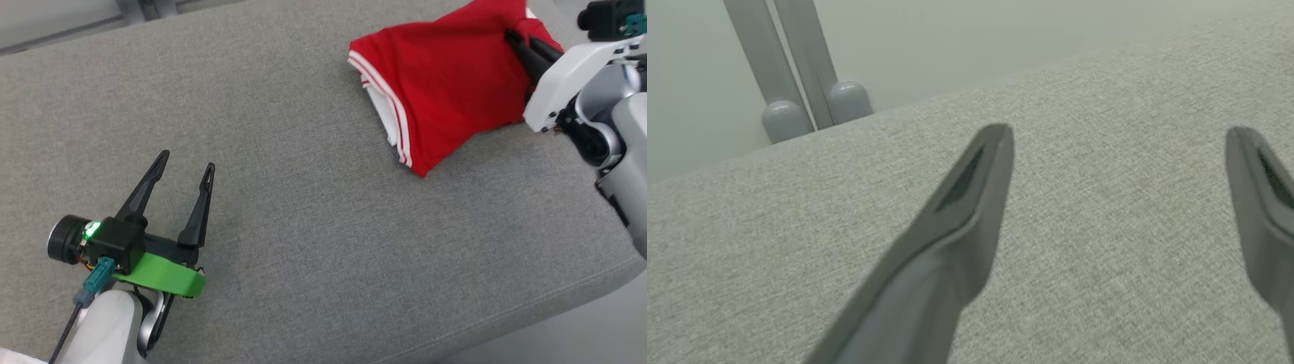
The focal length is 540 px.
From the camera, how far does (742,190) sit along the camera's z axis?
289 mm

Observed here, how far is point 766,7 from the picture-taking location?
0.581 metres

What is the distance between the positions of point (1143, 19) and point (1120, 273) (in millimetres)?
682

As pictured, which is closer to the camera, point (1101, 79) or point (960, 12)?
point (1101, 79)

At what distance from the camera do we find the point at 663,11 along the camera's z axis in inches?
21.61

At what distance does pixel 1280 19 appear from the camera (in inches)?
14.46

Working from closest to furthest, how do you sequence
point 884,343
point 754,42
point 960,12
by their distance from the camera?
1. point 884,343
2. point 754,42
3. point 960,12

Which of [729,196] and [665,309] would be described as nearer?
[665,309]

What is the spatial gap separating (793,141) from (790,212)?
0.078 m

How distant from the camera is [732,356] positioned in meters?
0.203

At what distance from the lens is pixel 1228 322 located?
0.565ft

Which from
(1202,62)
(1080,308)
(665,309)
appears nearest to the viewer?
(1080,308)

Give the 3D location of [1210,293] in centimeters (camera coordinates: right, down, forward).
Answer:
(8.4, 4.1, 18.1)

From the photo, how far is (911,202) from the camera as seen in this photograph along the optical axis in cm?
25.2

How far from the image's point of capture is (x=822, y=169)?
0.291 meters

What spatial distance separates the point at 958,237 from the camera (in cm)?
8.2

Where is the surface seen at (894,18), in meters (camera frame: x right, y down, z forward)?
(-0.087, -0.191, 0.633)

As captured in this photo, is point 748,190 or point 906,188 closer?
point 906,188

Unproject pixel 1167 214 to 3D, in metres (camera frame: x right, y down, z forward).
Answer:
(0.081, 0.014, 0.215)

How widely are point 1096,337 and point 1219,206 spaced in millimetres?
82

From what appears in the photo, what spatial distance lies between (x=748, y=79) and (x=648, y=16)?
0.339 feet

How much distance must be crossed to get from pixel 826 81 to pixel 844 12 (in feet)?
0.275
